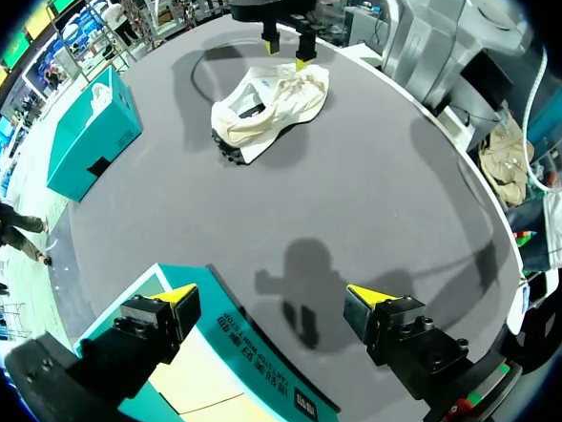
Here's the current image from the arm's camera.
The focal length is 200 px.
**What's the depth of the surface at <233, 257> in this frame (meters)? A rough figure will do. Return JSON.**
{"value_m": 0.31}

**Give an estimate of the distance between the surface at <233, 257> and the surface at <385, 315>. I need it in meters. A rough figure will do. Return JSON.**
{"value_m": 0.28}

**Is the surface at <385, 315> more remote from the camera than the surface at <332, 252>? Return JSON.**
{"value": false}

